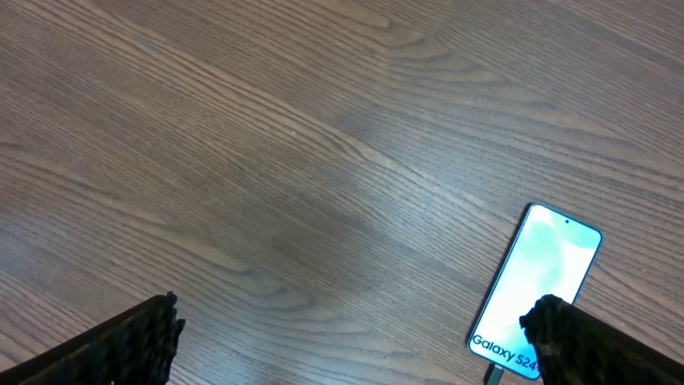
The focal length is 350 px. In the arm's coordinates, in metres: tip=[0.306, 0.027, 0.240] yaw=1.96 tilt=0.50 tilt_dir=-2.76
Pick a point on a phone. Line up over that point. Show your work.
Phone: at (557, 242)
Where the gripper would land: (341, 238)
Gap right in the image ≈ 0.207 m
Gap up in the image ≈ -0.002 m
Image right, in the arm's axes = (cos(yaw), sin(yaw)) = (cos(1.96), sin(1.96)) = (-0.379, 0.925)
Image up, in the arm's axes = (-sin(yaw), cos(yaw)) = (-0.925, -0.379)
Move = gap right × image right + gap up × image up = 0.207 × (-0.379, 0.925) + (-0.002) × (-0.925, -0.379) = (-0.077, 0.192) m
Target = tip + move = (0.306, 0.027) + (-0.077, 0.192) = (0.229, 0.219) m
Length of the move = √((-0.077)² + 0.192²) = 0.207 m
Lined up before moving (within 0.02 m)? 0.207 ≥ 0.02, so no
